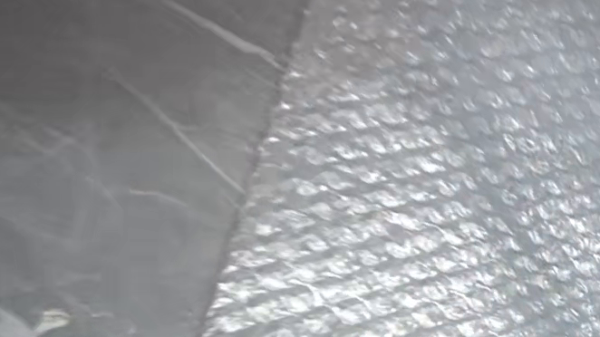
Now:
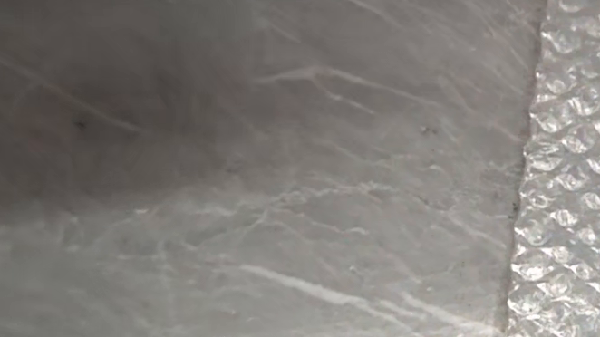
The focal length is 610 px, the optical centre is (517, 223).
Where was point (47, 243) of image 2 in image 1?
out of view
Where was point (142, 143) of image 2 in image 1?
out of view
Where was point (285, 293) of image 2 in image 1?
[198, 31]
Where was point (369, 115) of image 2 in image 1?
out of view
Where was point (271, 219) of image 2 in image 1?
out of view
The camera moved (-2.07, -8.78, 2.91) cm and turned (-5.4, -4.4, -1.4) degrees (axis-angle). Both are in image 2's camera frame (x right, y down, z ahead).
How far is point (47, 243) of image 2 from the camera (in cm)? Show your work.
In image 1: out of view, so can't triangulate
Depth ≈ 12.6 cm
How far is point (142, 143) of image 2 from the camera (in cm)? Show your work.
In image 1: out of view, so can't triangulate
Depth ≈ 13.0 cm
